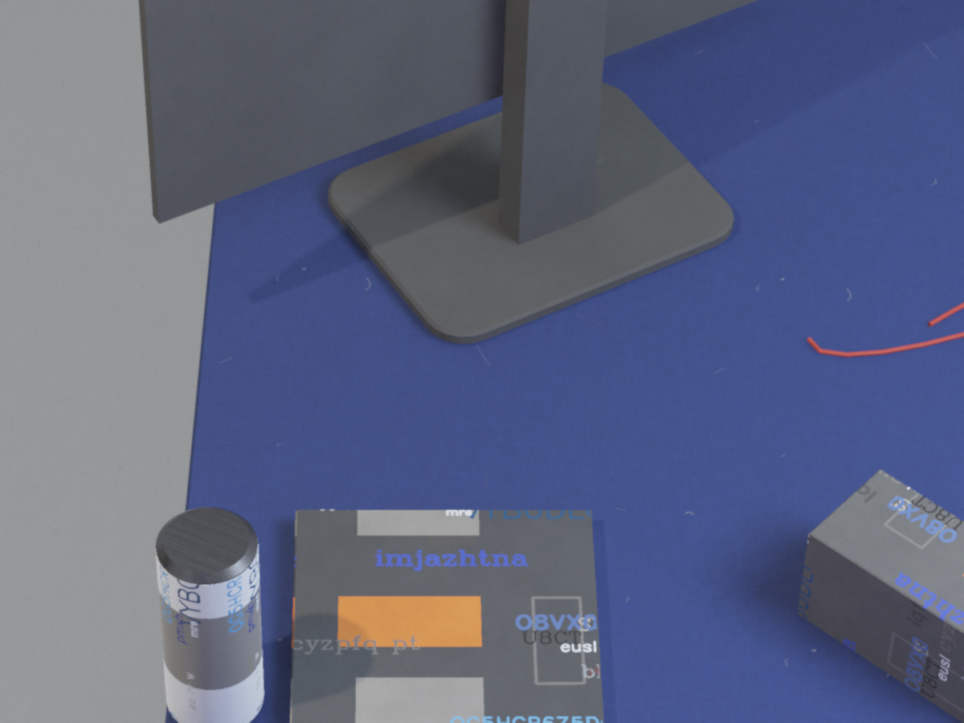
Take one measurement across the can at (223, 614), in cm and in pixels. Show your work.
True size ≈ 5.2 cm
Opposite edges: (161, 617), (260, 613)
Apparent size = √((260 − 161)² + (617 − 613)²) = 99 px
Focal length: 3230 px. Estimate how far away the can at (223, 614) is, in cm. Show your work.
Depth = focal length × true size / apparent size = 3230 × 5.2 / 99 = 169.7 cm
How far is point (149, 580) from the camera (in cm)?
301.7
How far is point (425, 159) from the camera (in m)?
2.069
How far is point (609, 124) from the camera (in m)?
2.097
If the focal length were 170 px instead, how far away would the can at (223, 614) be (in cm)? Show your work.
Depth = focal length × true size / apparent size = 170 × 5.2 / 99 = 8.9 cm
